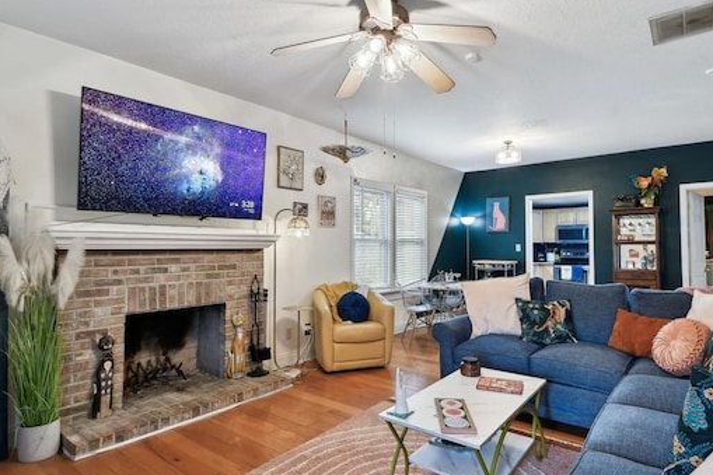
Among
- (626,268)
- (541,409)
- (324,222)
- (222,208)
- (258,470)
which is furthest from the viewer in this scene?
(626,268)

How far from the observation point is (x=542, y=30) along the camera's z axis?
2.57 m

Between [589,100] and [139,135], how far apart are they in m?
3.86

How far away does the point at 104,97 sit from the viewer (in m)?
2.82

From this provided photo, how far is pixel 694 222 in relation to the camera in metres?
5.22

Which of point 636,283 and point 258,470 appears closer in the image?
point 258,470

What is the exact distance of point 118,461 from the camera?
7.80ft

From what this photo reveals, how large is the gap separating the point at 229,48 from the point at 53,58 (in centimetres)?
116

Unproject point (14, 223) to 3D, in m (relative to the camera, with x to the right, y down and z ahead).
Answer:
(-2.04, -0.08, 2.53)

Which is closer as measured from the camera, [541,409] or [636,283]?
[541,409]

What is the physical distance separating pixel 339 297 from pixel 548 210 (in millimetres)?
6135

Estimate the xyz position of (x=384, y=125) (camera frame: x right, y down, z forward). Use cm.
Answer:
(33, -127, 462)

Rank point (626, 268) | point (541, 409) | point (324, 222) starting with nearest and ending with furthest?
point (541, 409) < point (324, 222) < point (626, 268)

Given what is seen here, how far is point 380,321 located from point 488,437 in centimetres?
261

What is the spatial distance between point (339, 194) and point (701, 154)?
15.7 ft

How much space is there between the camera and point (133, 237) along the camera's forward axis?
293 centimetres

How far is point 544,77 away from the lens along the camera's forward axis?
327 cm

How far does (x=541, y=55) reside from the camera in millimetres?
2896

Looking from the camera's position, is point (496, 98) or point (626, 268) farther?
point (626, 268)

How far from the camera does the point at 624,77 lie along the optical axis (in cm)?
323

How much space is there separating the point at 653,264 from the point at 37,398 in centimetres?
669

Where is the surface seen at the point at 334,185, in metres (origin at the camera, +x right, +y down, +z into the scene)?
(-0.26, -0.61, 4.84)

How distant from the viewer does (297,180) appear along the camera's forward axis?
4394mm
